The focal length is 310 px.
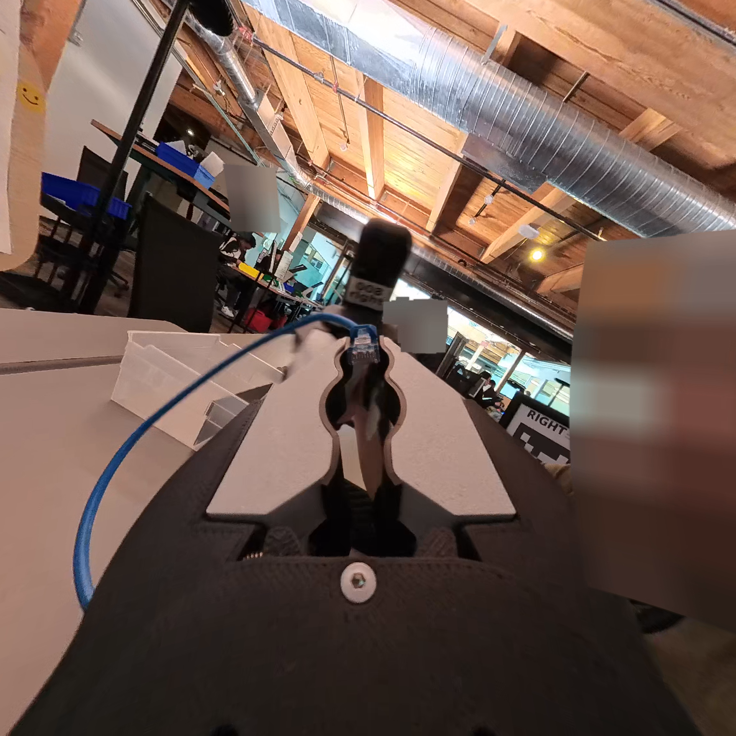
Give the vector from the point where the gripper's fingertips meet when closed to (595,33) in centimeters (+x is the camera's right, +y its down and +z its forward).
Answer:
(121.7, -177.2, 149.6)

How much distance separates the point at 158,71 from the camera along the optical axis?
148.4 cm

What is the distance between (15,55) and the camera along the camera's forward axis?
11.81 inches

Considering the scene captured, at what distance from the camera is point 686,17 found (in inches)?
61.09

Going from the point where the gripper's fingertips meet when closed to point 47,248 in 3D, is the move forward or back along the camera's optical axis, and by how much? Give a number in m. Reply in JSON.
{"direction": "forward", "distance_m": 1.663}

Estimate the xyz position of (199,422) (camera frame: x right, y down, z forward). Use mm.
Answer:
(-224, 73, 411)

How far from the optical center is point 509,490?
69 mm

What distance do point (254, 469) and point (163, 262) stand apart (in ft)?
3.688

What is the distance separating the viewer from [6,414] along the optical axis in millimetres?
318

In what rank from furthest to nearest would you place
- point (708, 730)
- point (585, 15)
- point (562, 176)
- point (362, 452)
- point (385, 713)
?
1. point (562, 176)
2. point (585, 15)
3. point (708, 730)
4. point (362, 452)
5. point (385, 713)

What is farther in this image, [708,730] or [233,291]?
[233,291]

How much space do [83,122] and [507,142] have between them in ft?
16.545

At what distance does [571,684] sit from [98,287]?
2.856 m

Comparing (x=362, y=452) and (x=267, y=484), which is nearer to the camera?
(x=267, y=484)

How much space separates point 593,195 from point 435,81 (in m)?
1.374

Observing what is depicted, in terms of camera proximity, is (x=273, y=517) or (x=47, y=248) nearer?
(x=273, y=517)

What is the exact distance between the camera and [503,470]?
0.073m

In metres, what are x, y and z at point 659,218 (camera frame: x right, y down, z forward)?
(2.033, -1.042, 2.150)

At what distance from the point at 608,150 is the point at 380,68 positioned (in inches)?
65.53

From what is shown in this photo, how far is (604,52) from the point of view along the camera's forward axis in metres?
1.707

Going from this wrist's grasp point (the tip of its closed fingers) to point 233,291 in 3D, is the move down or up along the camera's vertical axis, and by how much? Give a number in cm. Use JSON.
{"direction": "up", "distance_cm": 114.5}

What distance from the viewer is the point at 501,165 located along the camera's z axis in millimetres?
2461

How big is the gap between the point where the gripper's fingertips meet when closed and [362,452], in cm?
7.3

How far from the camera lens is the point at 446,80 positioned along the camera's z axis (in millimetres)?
2057

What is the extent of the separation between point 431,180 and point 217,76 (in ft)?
11.324

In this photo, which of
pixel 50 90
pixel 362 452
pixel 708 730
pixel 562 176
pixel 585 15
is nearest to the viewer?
pixel 362 452

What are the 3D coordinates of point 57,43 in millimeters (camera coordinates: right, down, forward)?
(-1942, -2031, 1930)
